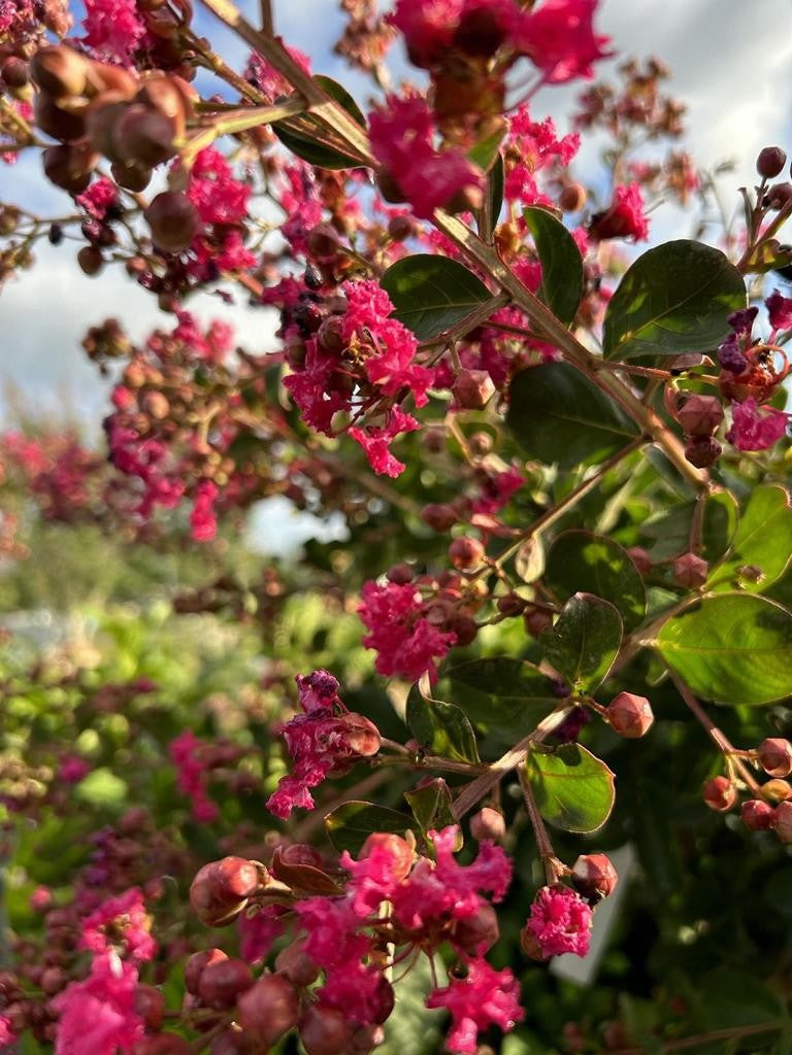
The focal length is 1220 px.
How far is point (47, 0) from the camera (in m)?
0.231
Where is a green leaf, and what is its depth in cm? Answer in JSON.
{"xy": [672, 302], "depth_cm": 22.6}
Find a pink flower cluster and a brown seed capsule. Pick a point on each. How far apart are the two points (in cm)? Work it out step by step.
Pink flower cluster: at (319, 742), depth ≈ 20.5 cm
Brown seed capsule: at (268, 1010), depth ≈ 16.9 cm
Difference in the image plane ≈ 3.1 cm
Depth difference = 20.5 − 16.9 = 3.6 cm
Total distance = √(difference in the image plane² + depth difference²) = √(3.1² + 3.6²) = 4.8 cm
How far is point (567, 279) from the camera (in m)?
0.226
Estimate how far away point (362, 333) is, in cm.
20.5
